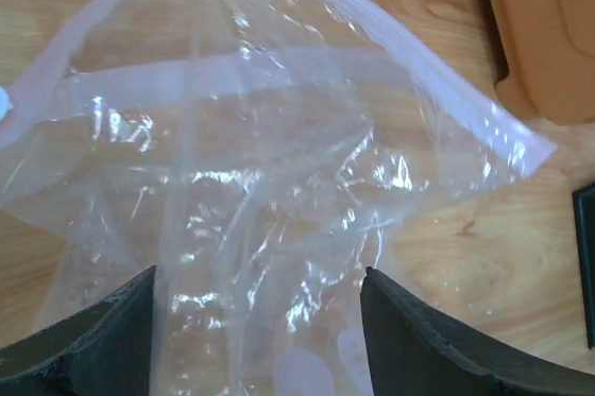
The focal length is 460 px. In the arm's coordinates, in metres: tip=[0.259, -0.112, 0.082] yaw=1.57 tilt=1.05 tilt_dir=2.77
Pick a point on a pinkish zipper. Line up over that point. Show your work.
Pinkish zipper: at (129, 79)
Going straight down, the gripper lands at: (180, 266)
Error right in the picture ≈ -0.026 m
Error up in the picture ≈ 0.082 m
Picture right, in the arm's axes = (cos(yaw), sin(yaw)) = (cos(1.57), sin(1.57)) = (0.001, 1.000)
Picture up, in the arm's axes = (-sin(yaw), cos(yaw)) = (-1.000, 0.001)
Move = error right * picture right + error up * picture up = -0.026 * (0.001, 1.000) + 0.082 * (-1.000, 0.001) = (-0.082, -0.026) m
Target = tip + move = (0.259, -0.112) + (-0.082, -0.026) = (0.177, -0.138) m
Length of the move = sqrt((-0.082)^2 + (-0.026)^2) = 0.086 m
Lined up to begin with (within 0.02 m)? 0.086 >= 0.02, so no
